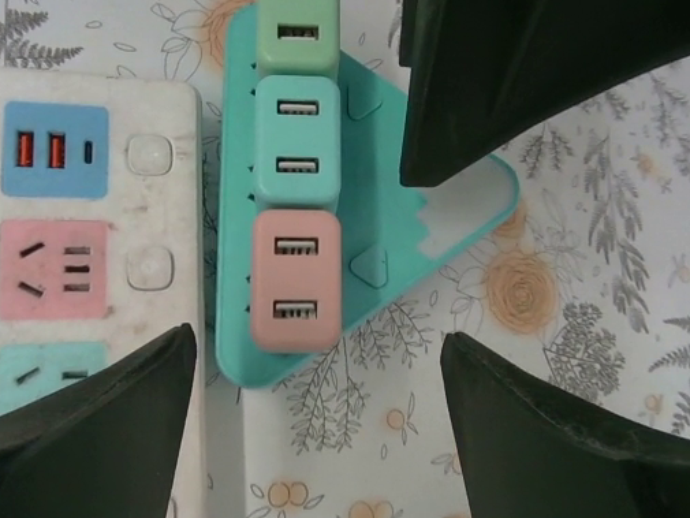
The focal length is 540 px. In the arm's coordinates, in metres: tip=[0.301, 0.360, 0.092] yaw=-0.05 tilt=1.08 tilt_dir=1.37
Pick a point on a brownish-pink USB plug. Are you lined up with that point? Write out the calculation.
Brownish-pink USB plug: at (298, 242)
Going straight down, the gripper lands at: (313, 343)
Gap right in the picture ≈ -0.004 m
Gap up in the picture ≈ 0.029 m
Picture right, in the arm's axes = (cos(yaw), sin(yaw)) = (cos(-0.05), sin(-0.05)) = (0.999, -0.050)
Picture up, in the arm's axes = (-sin(yaw), cos(yaw)) = (0.050, 0.999)
Move = gap right * picture right + gap up * picture up = -0.004 * (0.999, -0.050) + 0.029 * (0.050, 0.999) = (-0.003, 0.029) m
Goal = tip + move = (0.301, 0.360) + (-0.003, 0.029) = (0.298, 0.389) m
Distance to move = sqrt((-0.003)^2 + 0.029^2) = 0.029 m
Lined up (within 0.02 m)? 0.029 >= 0.02, so no
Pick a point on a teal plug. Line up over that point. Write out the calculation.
Teal plug: at (298, 118)
Going straight down, the gripper lands at: (313, 343)
Gap right in the picture ≈ -0.005 m
Gap up in the picture ≈ 0.067 m
Picture right, in the arm's axes = (cos(yaw), sin(yaw)) = (cos(-0.05), sin(-0.05)) = (0.999, -0.050)
Picture up, in the arm's axes = (-sin(yaw), cos(yaw)) = (0.050, 0.999)
Move = gap right * picture right + gap up * picture up = -0.005 * (0.999, -0.050) + 0.067 * (0.050, 0.999) = (-0.002, 0.067) m
Goal = tip + move = (0.301, 0.360) + (-0.002, 0.067) = (0.299, 0.427) m
Distance to move = sqrt((-0.002)^2 + 0.067^2) = 0.067 m
Already lined up (within 0.02 m)? 0.067 >= 0.02, so no
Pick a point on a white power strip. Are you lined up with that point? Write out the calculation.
White power strip: at (82, 245)
Going straight down, the gripper lands at: (313, 343)
Gap right in the picture ≈ -0.070 m
Gap up in the picture ≈ 0.036 m
Picture right, in the arm's axes = (cos(yaw), sin(yaw)) = (cos(-0.05), sin(-0.05)) = (0.999, -0.050)
Picture up, in the arm's axes = (-sin(yaw), cos(yaw)) = (0.050, 0.999)
Move = gap right * picture right + gap up * picture up = -0.070 * (0.999, -0.050) + 0.036 * (0.050, 0.999) = (-0.068, 0.039) m
Goal = tip + move = (0.301, 0.360) + (-0.068, 0.039) = (0.233, 0.399) m
Distance to move = sqrt((-0.068)^2 + 0.039^2) = 0.078 m
Lined up (within 0.02 m)? 0.078 >= 0.02, so no
